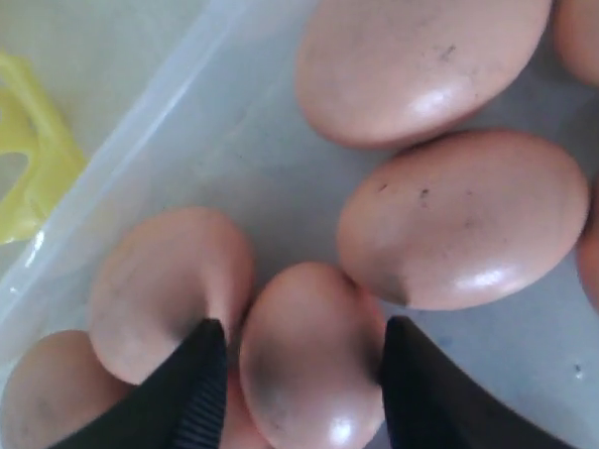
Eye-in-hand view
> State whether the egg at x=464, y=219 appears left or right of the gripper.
Right, judging by the image.
